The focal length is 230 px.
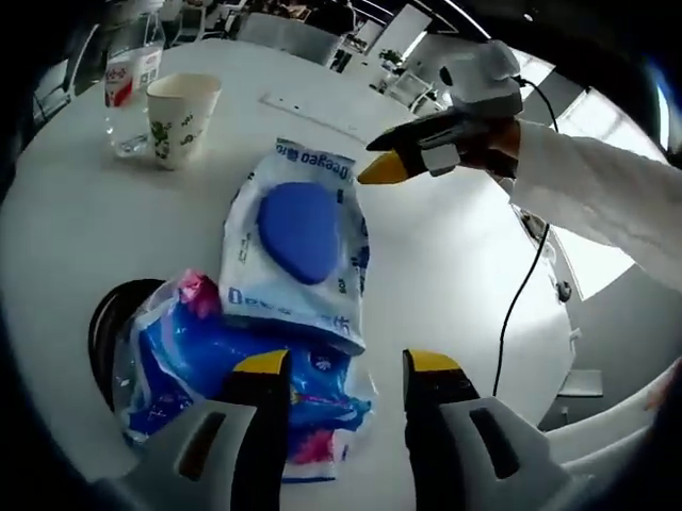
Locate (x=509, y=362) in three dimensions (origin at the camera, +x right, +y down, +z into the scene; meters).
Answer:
(0.275, 0.185, 0.274)

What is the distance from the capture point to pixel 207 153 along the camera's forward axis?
0.19 m

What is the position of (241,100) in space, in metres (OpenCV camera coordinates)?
(-0.170, -0.244, 0.270)

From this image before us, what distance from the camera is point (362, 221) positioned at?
0.746 ft

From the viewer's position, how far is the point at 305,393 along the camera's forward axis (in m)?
0.11

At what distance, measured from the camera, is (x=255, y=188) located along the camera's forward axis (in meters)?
0.18

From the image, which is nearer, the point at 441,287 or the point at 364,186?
the point at 441,287

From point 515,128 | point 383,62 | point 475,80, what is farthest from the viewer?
point 383,62

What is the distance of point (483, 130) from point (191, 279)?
24.5 cm

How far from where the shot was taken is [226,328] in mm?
106

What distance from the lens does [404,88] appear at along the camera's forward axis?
93.85 inches

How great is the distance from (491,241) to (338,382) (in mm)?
512

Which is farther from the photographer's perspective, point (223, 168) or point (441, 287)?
point (441, 287)

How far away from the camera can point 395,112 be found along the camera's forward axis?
657 mm

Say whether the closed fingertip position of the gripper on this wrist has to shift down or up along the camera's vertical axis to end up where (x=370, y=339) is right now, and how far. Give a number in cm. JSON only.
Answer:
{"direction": "down", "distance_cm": 2.2}

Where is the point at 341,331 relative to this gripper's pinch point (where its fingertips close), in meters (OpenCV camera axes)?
(-0.001, 0.002, 0.020)

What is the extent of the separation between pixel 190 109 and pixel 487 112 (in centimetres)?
24.8

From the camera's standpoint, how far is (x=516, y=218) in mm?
910

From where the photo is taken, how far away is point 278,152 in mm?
222

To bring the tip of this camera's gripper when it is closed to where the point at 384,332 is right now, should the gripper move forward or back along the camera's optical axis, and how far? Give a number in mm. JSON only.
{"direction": "forward", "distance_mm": 65}

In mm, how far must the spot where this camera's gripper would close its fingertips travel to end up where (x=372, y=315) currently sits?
73

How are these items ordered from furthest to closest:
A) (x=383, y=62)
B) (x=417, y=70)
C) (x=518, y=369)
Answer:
(x=417, y=70) → (x=383, y=62) → (x=518, y=369)

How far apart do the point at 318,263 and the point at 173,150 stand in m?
0.17

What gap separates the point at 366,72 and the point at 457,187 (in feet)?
9.16

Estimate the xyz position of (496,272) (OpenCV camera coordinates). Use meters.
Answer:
(0.310, 0.039, 0.397)

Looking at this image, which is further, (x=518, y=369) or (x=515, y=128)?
(x=518, y=369)

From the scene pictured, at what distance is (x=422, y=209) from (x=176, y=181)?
33.8 centimetres
